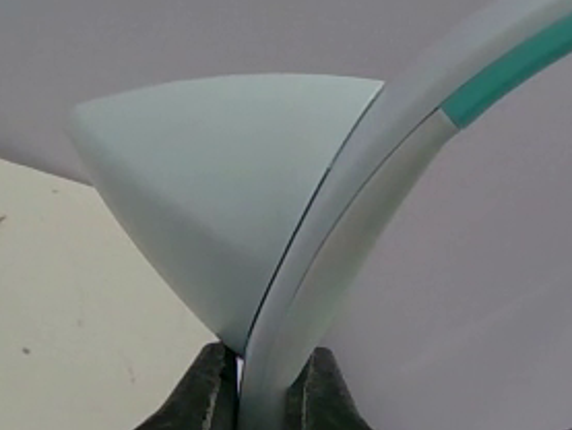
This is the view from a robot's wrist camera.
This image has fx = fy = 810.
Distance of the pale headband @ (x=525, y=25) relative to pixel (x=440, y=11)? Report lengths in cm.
78.0 centimetres

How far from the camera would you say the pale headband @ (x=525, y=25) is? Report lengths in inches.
4.2 inches

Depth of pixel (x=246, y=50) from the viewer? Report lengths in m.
0.817 metres

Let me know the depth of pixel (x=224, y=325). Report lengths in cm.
13.0 centimetres

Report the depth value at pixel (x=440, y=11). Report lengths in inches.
33.6 inches

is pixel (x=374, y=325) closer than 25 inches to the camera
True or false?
false

